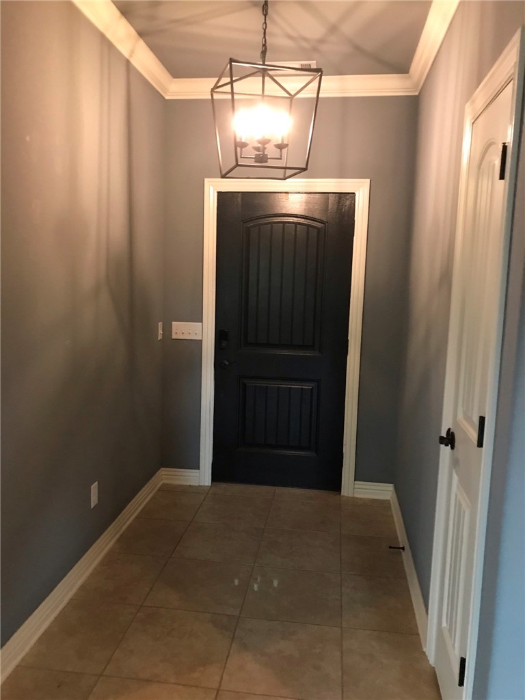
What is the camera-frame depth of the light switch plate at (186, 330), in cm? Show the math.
Edge pixels: (171, 330), (202, 331)
True span across the view ≈ 21.4 cm
Span in the image = √((202 − 171)² + (331 − 330)²) = 31 px
Focal length ≈ 570 px
Depth = focal length × true span ÷ span in the image = 570 × 21.4 ÷ 31 = 393.5 cm
